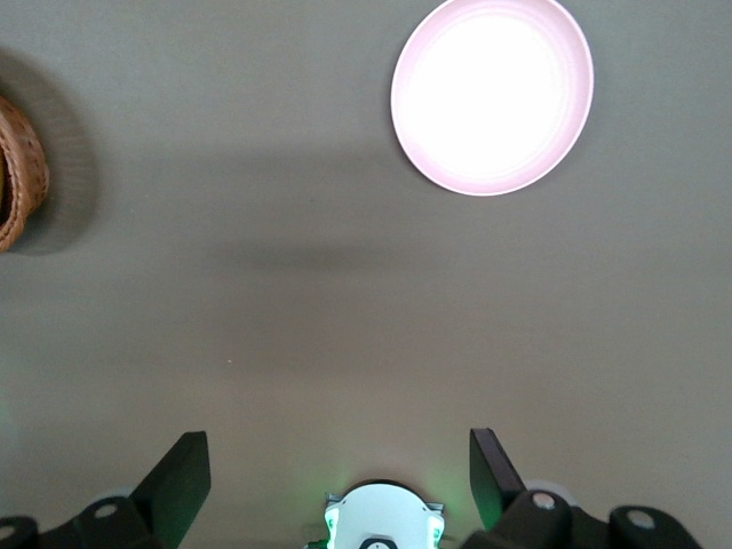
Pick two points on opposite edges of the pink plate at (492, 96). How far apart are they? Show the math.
Real size: about 19.9 cm
Edges: (390, 98), (591, 98)
Apparent size = 591 - 390 = 201 px
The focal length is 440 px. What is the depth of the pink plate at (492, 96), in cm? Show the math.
Depth = focal length * real size / apparent size = 440 * 19.9 / 201 = 43.6 cm
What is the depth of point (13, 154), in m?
0.464
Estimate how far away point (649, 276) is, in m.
0.510
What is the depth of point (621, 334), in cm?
54.2
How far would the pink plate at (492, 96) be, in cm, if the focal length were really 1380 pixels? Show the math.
Depth = focal length * real size / apparent size = 1380 * 19.9 / 201 = 136.6 cm
